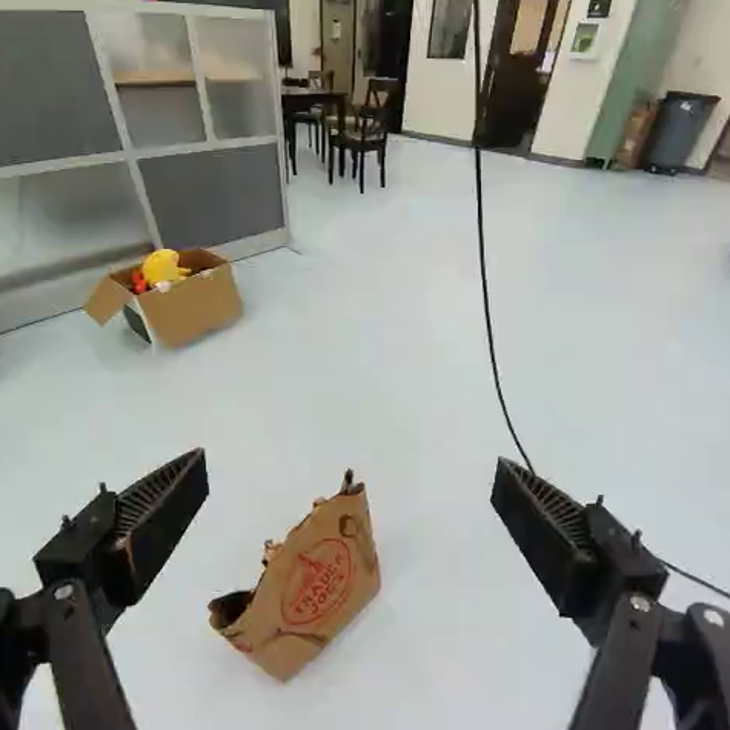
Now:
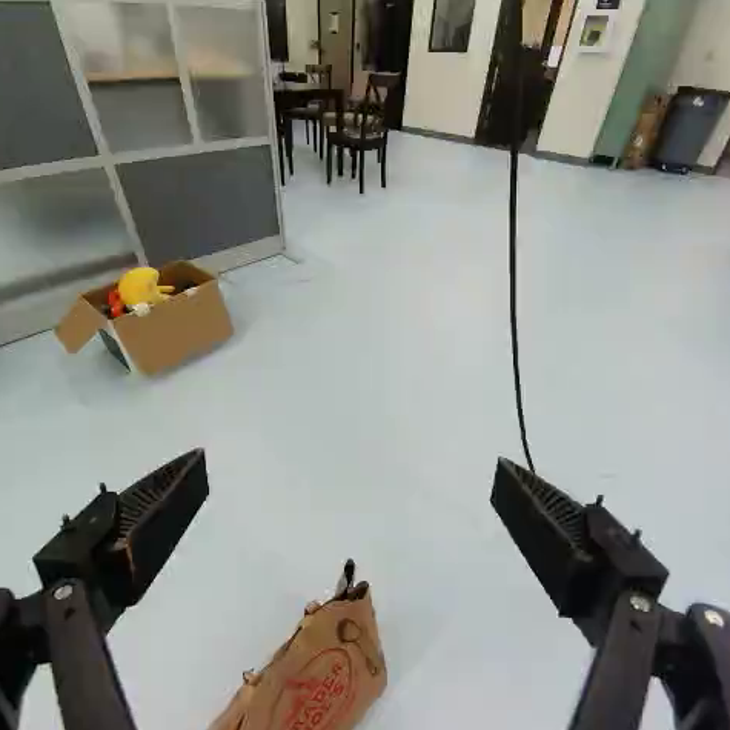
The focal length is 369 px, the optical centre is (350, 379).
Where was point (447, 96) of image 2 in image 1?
[445, 100]
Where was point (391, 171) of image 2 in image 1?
[390, 172]
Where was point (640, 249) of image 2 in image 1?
[624, 244]
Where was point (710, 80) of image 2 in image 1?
[698, 85]
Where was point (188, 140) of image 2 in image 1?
[202, 138]
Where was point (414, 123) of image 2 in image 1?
[412, 127]
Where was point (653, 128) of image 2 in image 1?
[643, 131]
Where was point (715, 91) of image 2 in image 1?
[702, 96]
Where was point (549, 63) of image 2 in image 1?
[543, 69]
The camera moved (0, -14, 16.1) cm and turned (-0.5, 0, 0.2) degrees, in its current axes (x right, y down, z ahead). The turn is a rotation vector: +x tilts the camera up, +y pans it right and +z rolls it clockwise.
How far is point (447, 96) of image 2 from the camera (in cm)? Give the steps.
Match in image 1: (445, 100)
Lens distortion: small
Corrected for the turn = (445, 100) rotated by (0.5, 0, -0.2) degrees = (445, 95)
Shift in x = 445 - 447 = -2 px, too small to triangulate
Depth by eye ≈ 632.6 cm
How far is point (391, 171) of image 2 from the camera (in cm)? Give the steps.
Match in image 1: (390, 172)
Lens distortion: small
Corrected for the turn = (390, 172) rotated by (0.5, 0, -0.2) degrees = (389, 168)
Shift in y = 168 - 171 = -3 px, too small to triangulate
Depth by eye ≈ 483.2 cm
